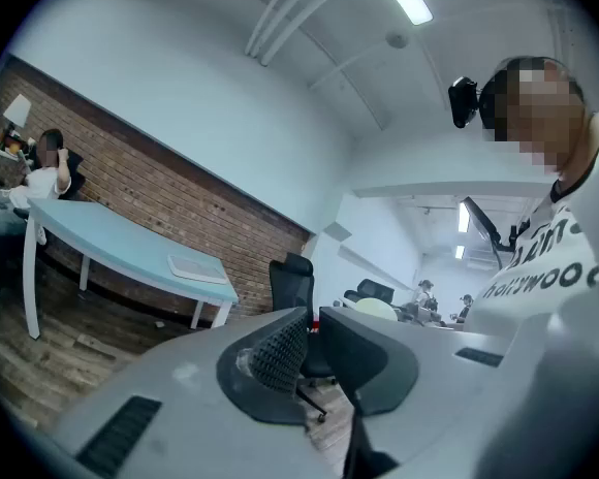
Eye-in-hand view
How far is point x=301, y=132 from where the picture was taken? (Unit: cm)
About 155.6 cm.
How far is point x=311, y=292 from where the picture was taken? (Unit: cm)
About 144.0 cm.
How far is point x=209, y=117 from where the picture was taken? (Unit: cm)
About 103.2 cm.
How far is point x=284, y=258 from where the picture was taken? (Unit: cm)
About 185.1 cm.
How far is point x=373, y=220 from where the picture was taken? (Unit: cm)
About 260.1 cm.
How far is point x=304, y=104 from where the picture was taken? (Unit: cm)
About 150.2 cm.
